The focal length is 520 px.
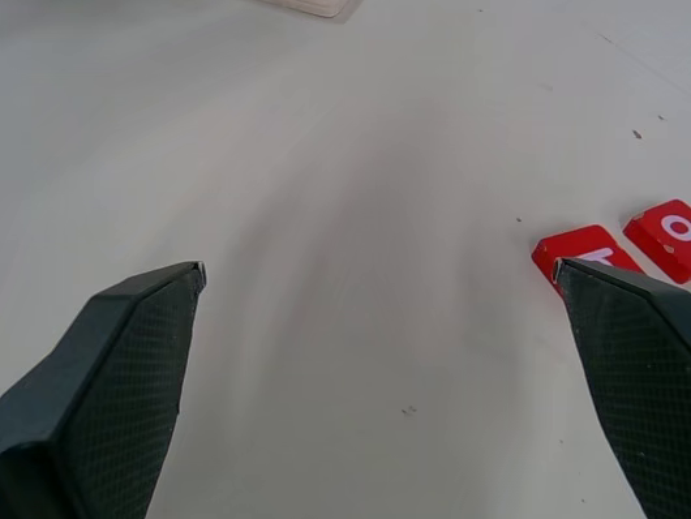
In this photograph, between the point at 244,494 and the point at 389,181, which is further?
the point at 389,181

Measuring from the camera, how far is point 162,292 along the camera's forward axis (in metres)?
0.084

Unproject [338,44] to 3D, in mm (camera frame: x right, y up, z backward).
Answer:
(-4, 115, -272)

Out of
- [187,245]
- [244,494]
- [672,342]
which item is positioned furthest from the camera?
[187,245]

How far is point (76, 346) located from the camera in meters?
0.067

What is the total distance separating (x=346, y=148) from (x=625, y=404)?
16.2 cm

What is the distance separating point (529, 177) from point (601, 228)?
0.042 metres

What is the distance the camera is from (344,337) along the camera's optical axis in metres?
0.163

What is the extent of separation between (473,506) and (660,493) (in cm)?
7.2

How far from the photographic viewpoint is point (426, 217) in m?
0.199

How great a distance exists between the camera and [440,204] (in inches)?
8.02

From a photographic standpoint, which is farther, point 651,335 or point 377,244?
point 377,244

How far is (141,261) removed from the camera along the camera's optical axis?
0.172 meters

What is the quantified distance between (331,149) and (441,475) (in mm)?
135

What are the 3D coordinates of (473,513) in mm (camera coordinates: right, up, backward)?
(33, -65, -133)

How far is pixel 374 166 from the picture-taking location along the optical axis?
21.3 cm

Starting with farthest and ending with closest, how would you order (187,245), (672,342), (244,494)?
(187,245), (244,494), (672,342)

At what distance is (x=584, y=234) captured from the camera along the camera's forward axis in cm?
18.5

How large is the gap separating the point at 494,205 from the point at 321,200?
0.230 feet

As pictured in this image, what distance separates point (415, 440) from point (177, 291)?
0.278ft

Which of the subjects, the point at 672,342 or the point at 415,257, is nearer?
the point at 672,342

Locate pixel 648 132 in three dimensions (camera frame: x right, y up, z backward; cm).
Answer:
(15.0, 6.3, -24.7)

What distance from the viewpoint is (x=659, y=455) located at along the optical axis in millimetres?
70
